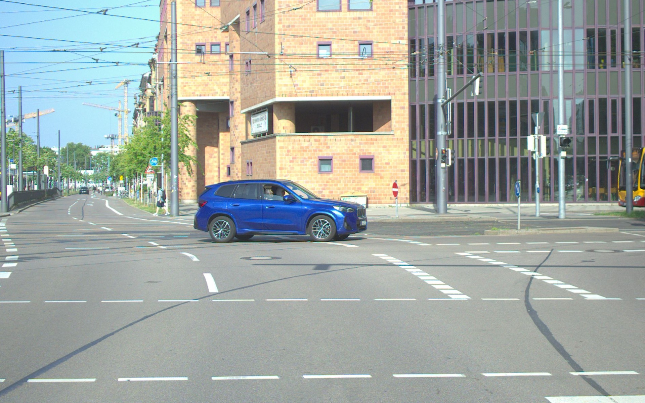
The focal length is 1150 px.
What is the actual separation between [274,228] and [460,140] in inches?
1490

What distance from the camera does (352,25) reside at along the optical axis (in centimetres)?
6694

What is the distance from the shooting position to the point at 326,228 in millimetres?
28999

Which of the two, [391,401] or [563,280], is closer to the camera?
[391,401]

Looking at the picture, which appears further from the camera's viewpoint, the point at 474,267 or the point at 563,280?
the point at 474,267

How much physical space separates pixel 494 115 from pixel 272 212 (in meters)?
37.3

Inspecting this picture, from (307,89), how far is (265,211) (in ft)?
125

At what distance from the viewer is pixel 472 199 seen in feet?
217

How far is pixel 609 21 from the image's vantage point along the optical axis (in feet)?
207

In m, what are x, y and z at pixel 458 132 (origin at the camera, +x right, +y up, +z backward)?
(7.05, 3.28, -58.78)

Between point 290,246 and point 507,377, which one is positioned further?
point 290,246

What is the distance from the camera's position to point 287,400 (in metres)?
8.10

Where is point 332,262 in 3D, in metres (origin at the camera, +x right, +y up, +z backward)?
(0.22, -1.21, -21.61)

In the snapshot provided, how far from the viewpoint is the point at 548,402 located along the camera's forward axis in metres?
7.96

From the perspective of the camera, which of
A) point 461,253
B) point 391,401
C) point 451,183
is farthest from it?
point 451,183

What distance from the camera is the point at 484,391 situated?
850cm

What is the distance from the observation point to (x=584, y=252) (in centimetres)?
2443

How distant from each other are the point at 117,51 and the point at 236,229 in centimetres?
741

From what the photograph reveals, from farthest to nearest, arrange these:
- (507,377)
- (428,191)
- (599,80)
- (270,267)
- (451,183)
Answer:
(428,191) → (599,80) → (451,183) → (270,267) → (507,377)

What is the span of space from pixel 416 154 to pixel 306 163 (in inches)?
253

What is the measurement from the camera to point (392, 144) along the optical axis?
219ft

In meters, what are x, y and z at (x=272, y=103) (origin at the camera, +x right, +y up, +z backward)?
(-2.93, 5.73, -70.86)

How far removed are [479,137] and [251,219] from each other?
37.6 meters
